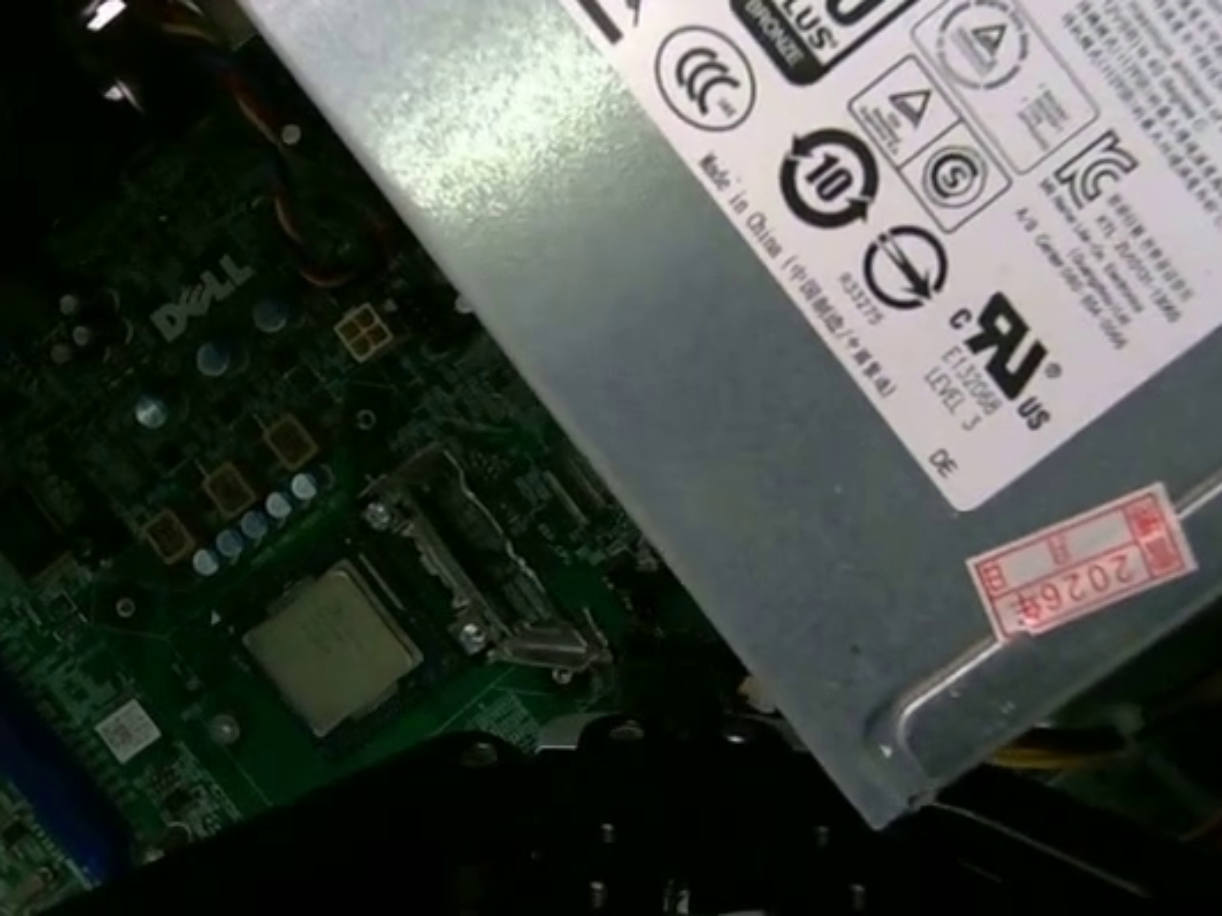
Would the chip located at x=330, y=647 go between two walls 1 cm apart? no
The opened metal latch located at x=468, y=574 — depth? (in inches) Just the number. 8.4
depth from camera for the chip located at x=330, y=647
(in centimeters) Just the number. 21.0
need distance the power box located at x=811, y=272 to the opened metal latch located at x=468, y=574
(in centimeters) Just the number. 16.5
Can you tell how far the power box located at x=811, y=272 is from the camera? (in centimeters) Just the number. 6.5
